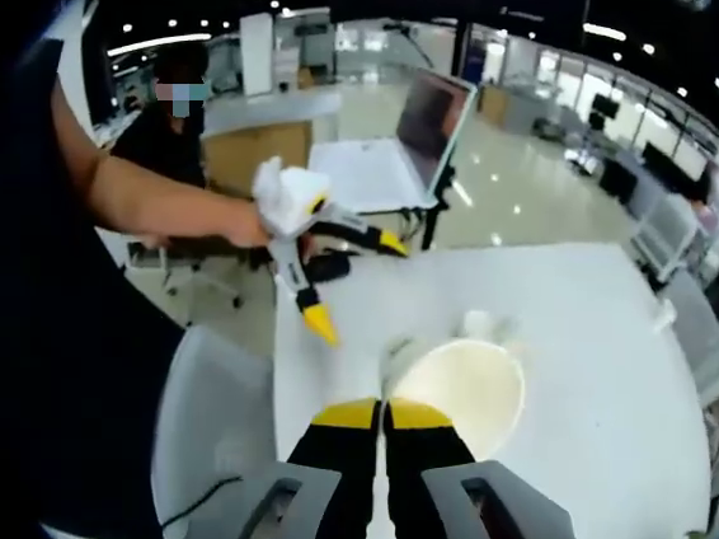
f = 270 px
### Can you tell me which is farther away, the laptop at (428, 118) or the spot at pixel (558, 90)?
I'd go with the spot at pixel (558, 90).

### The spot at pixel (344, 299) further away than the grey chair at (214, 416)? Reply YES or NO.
YES

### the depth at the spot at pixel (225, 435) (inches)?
It's 12.2 inches away.

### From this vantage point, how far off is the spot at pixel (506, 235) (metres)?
Approximately 2.025 metres.

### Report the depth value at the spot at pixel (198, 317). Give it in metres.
The depth is 1.375 metres.

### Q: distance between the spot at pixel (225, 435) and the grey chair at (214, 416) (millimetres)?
Estimated: 36 millimetres.

